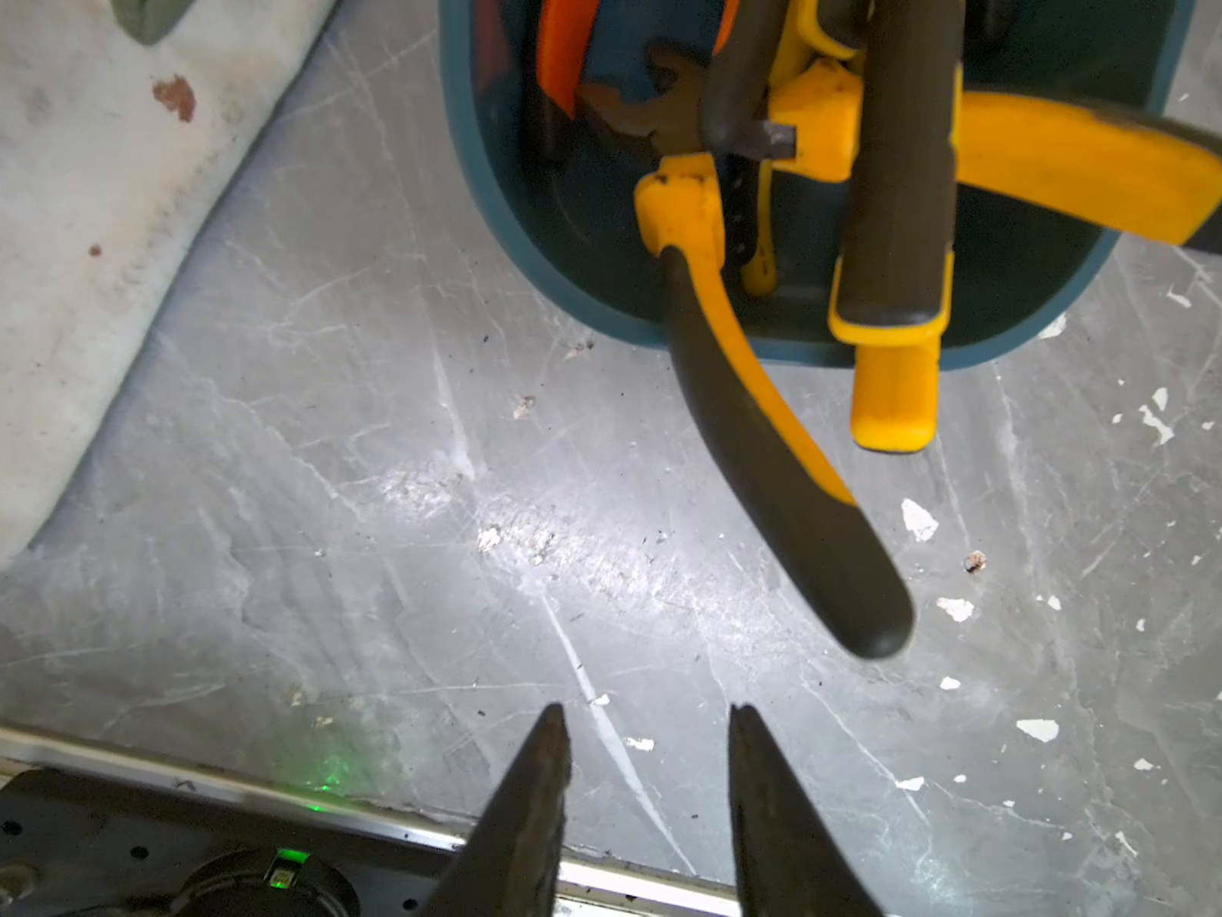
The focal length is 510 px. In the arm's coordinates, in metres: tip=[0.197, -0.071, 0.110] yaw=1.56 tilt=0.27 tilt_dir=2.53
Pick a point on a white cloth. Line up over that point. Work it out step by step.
White cloth: pixel (54, 163)
Going straight down, the gripper lands at: (599, 514)
Error right in the image ≈ -0.147 m
Error up in the image ≈ 0.108 m
Image right, in the arm's axes = (cos(yaw), sin(yaw)) = (cos(1.56), sin(1.56)) = (0.011, 1.000)
Image up, in the arm's axes = (-sin(yaw), cos(yaw)) = (-1.000, 0.011)
Move = error right · image right + error up · image up = -0.147 · (0.011, 1.000) + 0.108 · (-1.000, 0.011) = (-0.110, -0.146) m
Goal = tip + move = (0.197, -0.071) + (-0.110, -0.146) = (0.087, -0.217) m
Length of the move = √((-0.110)² + (-0.146)²) = 0.183 m
Already lined up (within 0.02 m)? 0.183 ≥ 0.02, so no
